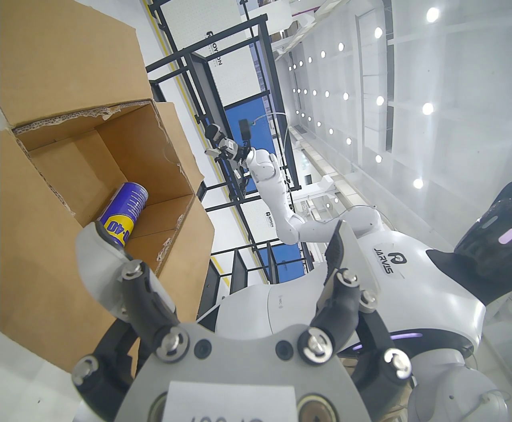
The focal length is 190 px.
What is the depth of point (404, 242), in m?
0.44
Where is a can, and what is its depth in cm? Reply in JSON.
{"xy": [120, 215], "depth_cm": 36.1}
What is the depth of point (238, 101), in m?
2.73
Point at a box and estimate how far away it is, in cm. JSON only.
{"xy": [84, 68], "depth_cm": 21.7}
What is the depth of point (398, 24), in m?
3.30
